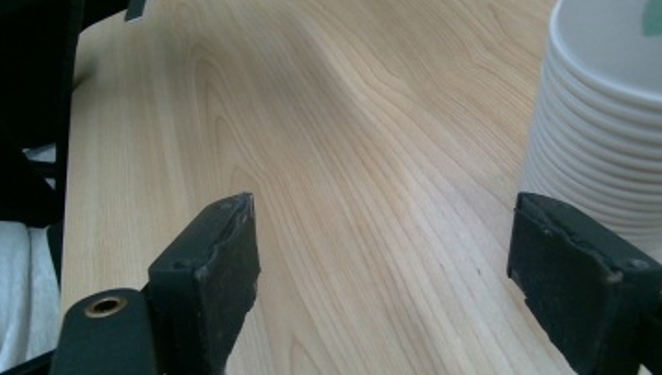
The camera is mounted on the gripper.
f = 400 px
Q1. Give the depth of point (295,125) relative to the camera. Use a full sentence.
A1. Point (295,125) appears at a camera distance of 0.284 meters.

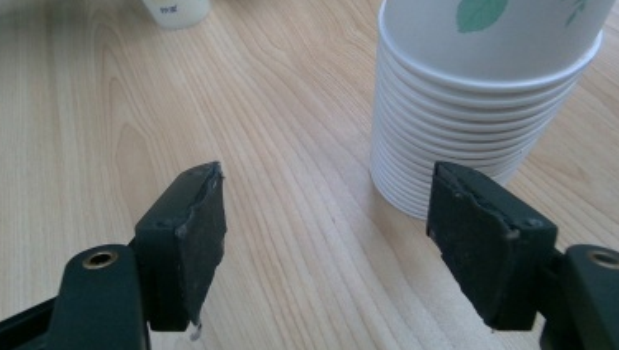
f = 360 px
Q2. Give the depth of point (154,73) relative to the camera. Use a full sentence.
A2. Point (154,73) appears at a camera distance of 0.282 meters.

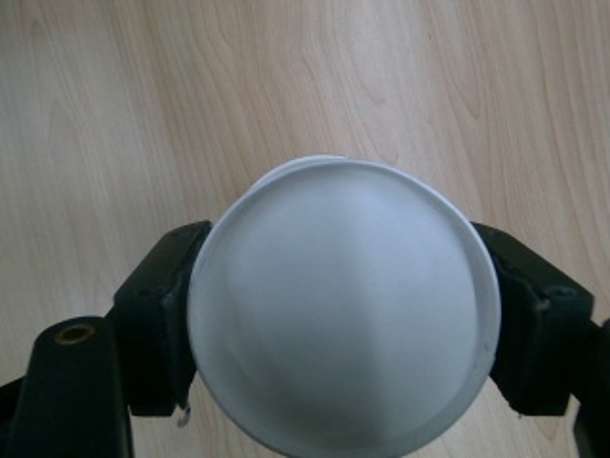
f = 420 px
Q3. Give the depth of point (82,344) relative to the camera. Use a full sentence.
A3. Point (82,344) appears at a camera distance of 0.062 meters.

